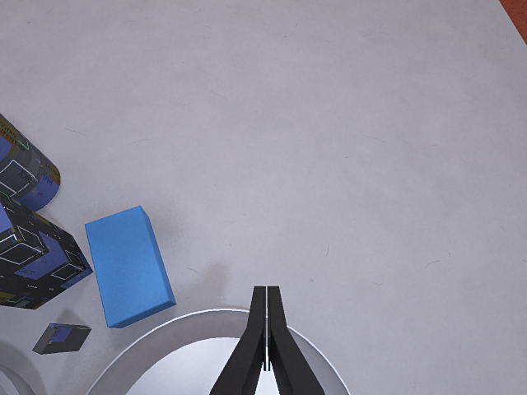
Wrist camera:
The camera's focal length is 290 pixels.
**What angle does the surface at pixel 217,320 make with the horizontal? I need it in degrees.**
28 degrees

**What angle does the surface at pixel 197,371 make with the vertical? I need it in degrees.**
90 degrees

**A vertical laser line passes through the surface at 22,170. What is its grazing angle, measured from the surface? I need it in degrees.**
0 degrees

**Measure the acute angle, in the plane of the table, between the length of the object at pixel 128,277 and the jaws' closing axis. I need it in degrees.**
66 degrees

